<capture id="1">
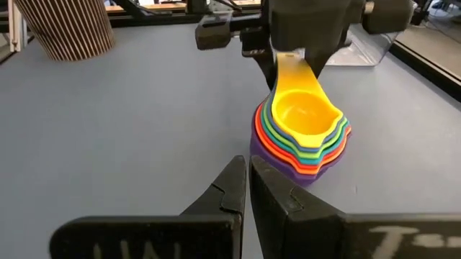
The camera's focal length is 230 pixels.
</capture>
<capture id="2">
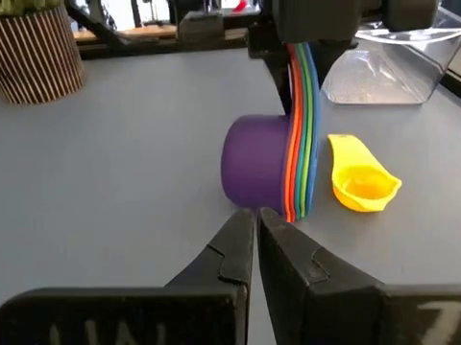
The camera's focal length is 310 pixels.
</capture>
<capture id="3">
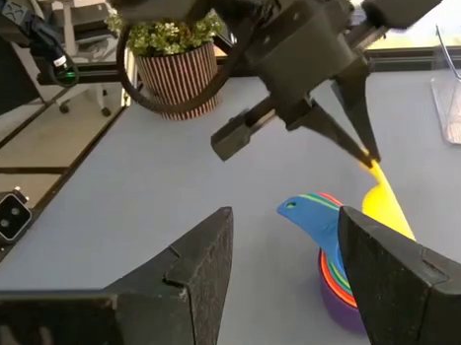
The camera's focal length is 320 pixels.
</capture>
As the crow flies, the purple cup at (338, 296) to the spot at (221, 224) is 18.0 centimeters.
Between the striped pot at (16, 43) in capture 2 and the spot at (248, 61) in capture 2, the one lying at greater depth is the spot at (248, 61) in capture 2.
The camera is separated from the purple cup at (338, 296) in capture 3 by 23.1 centimeters.
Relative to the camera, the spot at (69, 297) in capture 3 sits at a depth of 3.7 centimeters.
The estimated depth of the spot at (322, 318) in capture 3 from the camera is 27.5 centimeters.
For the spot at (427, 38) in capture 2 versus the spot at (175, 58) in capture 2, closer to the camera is the spot at (427, 38) in capture 2.
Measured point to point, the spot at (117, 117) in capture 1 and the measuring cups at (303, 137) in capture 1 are 25.7 centimeters apart.
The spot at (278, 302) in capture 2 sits 7.9 centimeters from the camera.
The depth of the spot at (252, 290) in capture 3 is 31.2 centimeters.
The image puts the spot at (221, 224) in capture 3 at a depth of 9.0 centimeters.
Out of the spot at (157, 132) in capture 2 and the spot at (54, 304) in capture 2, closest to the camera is the spot at (54, 304) in capture 2.
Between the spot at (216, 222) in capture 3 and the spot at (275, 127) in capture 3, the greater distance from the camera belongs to the spot at (275, 127) in capture 3.
